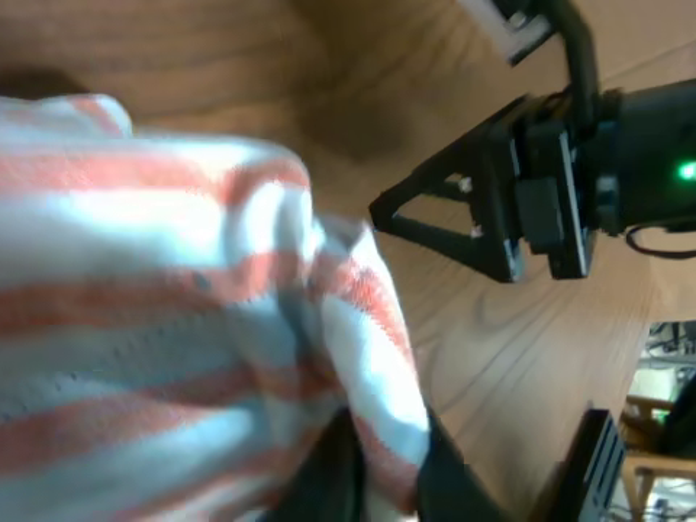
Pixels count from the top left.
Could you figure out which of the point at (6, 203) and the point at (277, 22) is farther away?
point at (277, 22)
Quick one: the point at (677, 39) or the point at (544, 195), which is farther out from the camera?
point at (677, 39)
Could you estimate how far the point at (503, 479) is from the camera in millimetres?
380
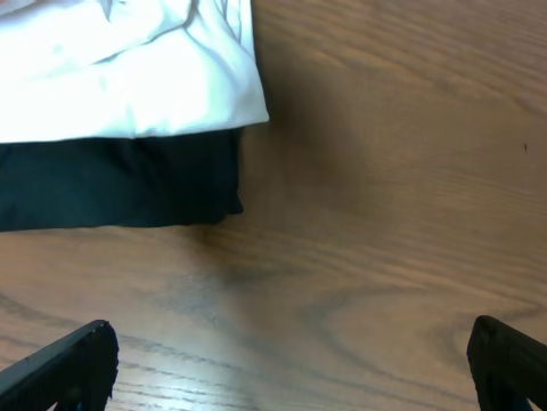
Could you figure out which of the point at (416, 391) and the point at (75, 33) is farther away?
point at (416, 391)
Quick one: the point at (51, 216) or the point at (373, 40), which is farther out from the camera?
point at (373, 40)
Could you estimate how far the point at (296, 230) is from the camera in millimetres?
295
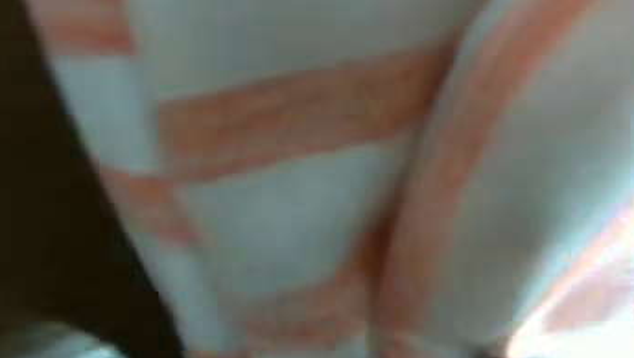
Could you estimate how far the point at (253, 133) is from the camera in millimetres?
77
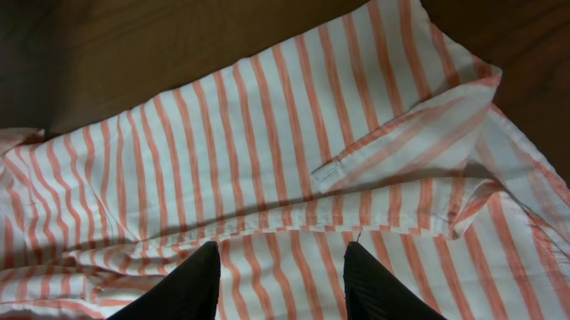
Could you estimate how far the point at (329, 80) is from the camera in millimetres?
249
